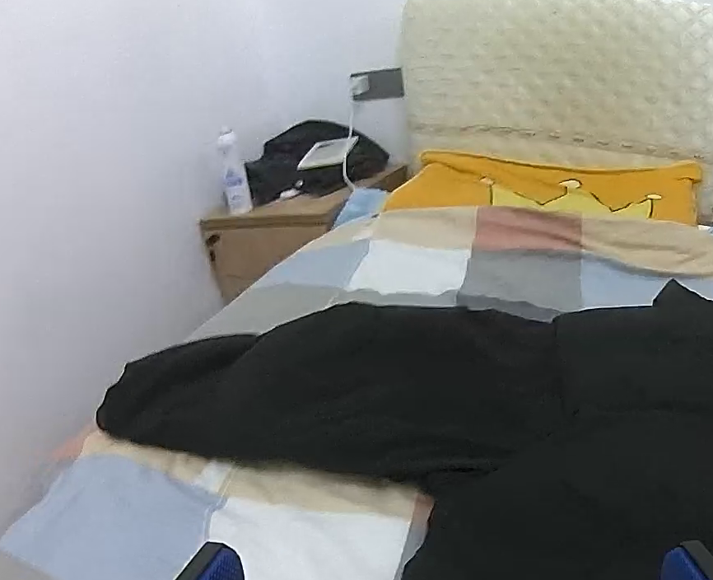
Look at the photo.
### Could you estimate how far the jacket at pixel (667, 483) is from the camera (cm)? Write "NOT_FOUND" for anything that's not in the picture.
30.9 cm

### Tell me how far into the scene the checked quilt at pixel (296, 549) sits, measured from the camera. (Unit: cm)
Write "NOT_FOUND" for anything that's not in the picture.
36.8 cm

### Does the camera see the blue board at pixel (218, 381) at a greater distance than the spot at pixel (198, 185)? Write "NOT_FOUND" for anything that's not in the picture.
NOT_FOUND

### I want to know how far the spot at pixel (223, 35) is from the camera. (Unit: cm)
126.8 cm

